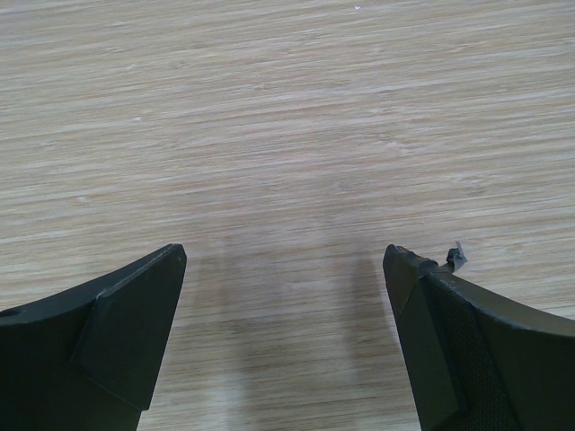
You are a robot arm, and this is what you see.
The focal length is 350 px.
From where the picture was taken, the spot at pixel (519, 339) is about 64 millimetres away.
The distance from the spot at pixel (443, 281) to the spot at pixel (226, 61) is 191 millimetres.
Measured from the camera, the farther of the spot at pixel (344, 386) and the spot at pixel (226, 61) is the spot at pixel (226, 61).
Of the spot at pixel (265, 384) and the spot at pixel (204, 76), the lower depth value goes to the spot at pixel (265, 384).
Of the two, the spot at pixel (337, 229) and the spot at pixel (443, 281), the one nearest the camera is the spot at pixel (443, 281).
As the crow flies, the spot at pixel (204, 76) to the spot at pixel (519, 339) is 217 millimetres.
